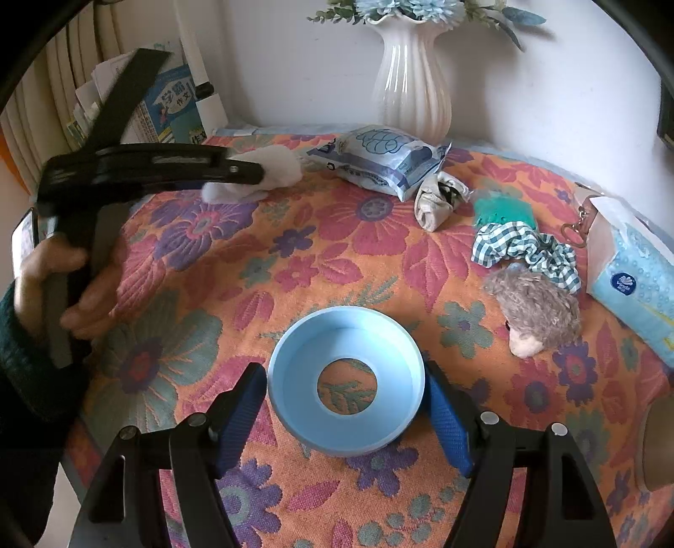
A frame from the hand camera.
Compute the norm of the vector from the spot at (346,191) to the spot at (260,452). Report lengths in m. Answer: 0.207m.
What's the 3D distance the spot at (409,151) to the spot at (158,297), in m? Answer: 0.224m.
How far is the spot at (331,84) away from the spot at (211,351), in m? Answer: 0.409m.
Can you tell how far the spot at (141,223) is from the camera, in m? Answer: 0.254m.
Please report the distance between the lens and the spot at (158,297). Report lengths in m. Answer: 0.170m.
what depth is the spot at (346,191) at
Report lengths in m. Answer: 0.217m.
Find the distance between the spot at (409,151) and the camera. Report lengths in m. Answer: 0.169m.
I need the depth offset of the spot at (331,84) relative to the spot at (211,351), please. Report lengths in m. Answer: 0.168m.
